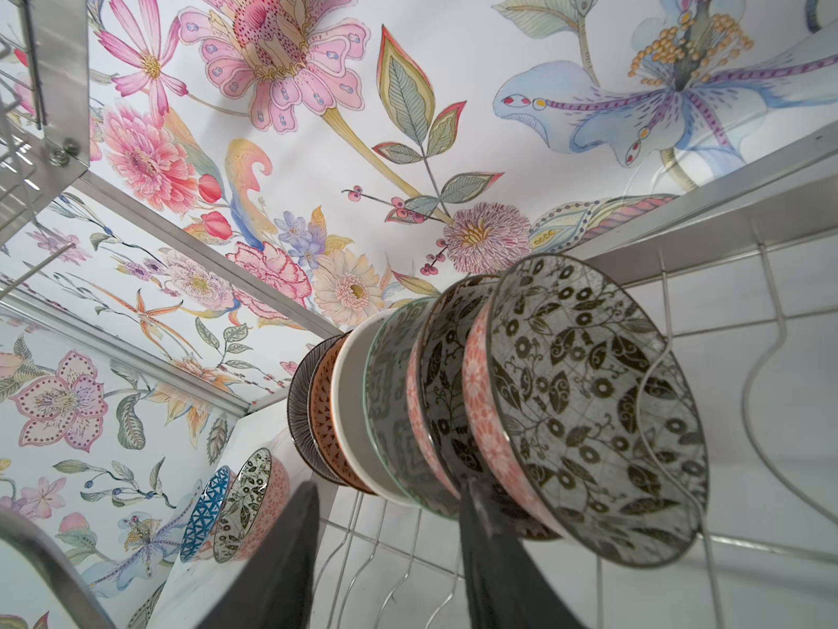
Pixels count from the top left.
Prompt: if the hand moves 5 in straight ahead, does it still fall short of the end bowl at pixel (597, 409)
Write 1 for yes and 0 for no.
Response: 0

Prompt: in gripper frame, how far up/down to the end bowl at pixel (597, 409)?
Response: For the arm to point straight at the end bowl at pixel (597, 409), its up/down shift in the gripper's frame is 1.6 in down.

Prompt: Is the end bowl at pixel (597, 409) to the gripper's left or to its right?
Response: To reach the end bowl at pixel (597, 409), the hand has to go right.

